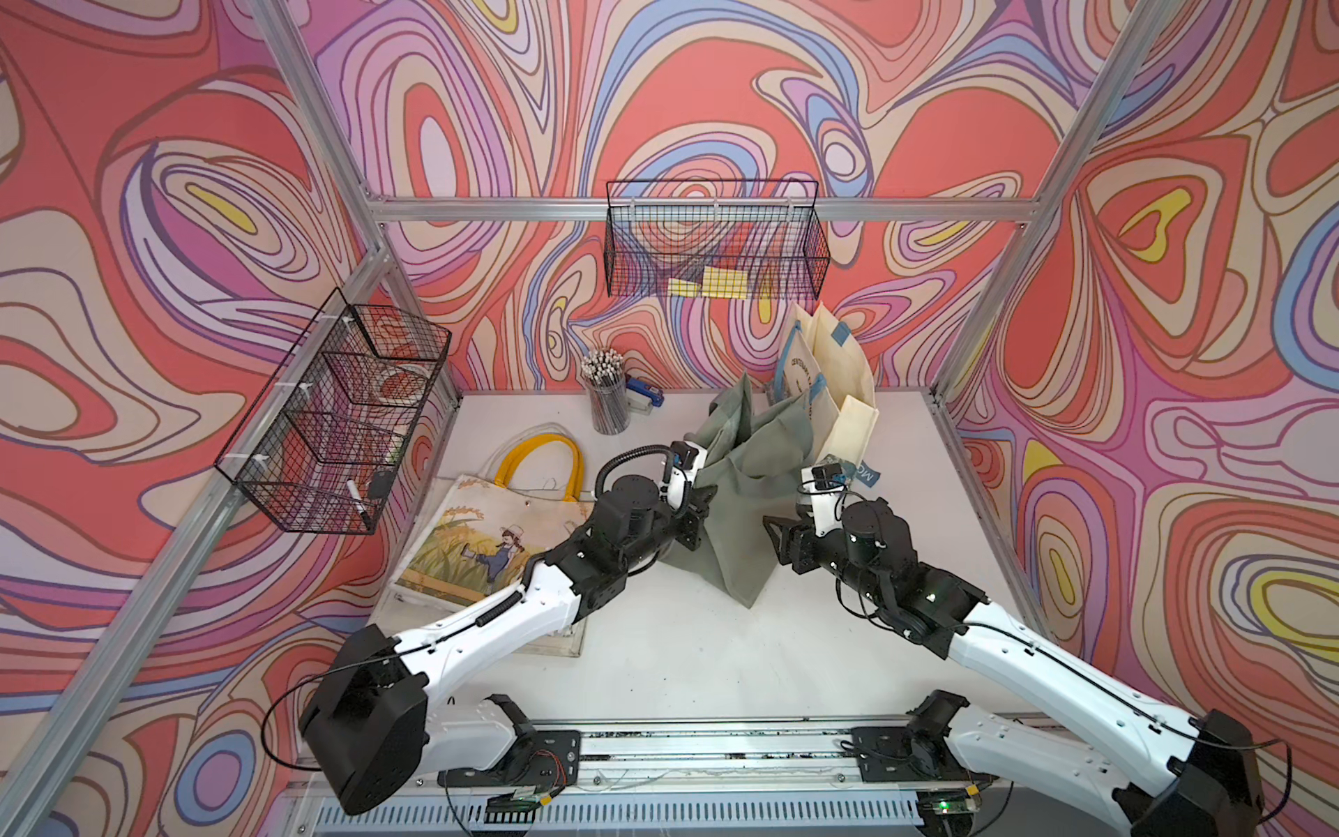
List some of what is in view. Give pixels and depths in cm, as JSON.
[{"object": "metal cup of pencils", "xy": [604, 370], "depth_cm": 101.4}, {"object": "yellow sticky notes", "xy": [715, 282], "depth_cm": 93.4}, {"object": "blue stapler", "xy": [654, 395], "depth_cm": 118.9}]
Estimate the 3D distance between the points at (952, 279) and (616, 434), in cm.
77.8
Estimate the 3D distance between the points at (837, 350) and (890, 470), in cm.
28.0
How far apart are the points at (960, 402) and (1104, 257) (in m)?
0.452
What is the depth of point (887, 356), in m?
1.210
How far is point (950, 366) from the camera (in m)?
1.203
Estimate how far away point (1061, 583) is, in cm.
89.2
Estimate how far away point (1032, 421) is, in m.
0.956
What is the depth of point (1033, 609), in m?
0.941
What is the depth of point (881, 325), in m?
1.139
